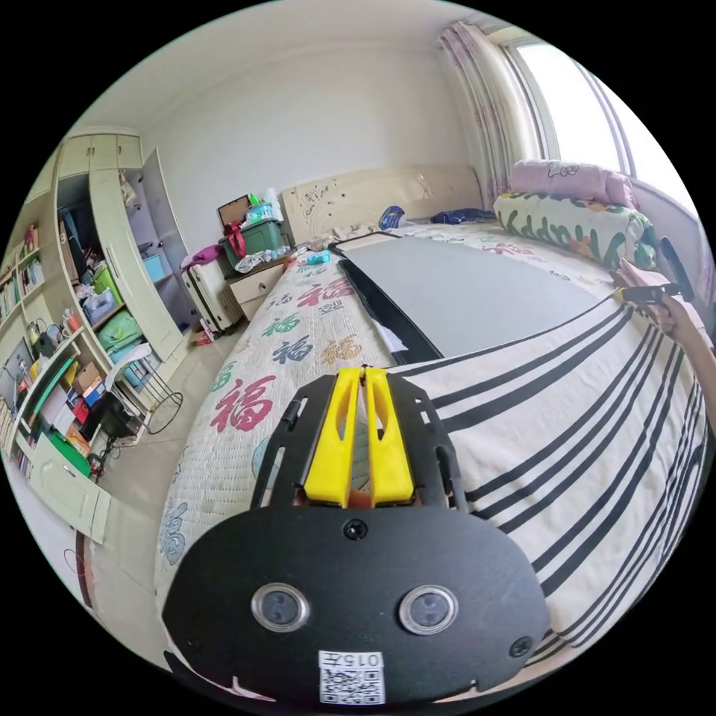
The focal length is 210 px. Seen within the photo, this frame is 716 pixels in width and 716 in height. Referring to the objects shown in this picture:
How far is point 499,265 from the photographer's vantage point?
2.263 feet

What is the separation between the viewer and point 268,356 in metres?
0.539

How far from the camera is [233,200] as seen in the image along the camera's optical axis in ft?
6.349

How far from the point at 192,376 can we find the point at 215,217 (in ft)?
7.042

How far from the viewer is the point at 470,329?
1.339ft

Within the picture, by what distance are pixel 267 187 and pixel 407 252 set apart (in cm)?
238.7

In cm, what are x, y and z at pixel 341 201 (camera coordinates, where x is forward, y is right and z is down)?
(220.1, -25.7, -210.6)

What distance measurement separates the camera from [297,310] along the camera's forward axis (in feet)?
2.511

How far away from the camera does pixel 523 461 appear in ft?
0.636

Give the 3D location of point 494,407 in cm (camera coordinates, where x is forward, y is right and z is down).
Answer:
(26.1, 18.9, 6.0)

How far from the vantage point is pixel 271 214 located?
2.010 m

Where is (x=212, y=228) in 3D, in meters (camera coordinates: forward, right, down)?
(2.069, -2.063, -1.878)

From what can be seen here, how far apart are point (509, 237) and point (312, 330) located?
168.1cm

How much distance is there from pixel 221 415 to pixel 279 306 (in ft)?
2.006

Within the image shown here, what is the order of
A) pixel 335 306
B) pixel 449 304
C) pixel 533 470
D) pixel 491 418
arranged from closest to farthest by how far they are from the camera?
pixel 533 470 → pixel 491 418 → pixel 449 304 → pixel 335 306

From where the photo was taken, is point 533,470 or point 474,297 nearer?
point 533,470

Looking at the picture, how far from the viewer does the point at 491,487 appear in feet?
0.615

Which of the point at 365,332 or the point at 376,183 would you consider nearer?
the point at 365,332

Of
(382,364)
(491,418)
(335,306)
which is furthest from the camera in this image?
(335,306)

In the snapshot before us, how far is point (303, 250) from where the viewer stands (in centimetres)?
203.1

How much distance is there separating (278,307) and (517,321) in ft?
2.891

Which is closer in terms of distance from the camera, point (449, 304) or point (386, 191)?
point (449, 304)

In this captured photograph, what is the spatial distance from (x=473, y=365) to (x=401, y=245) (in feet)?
4.259
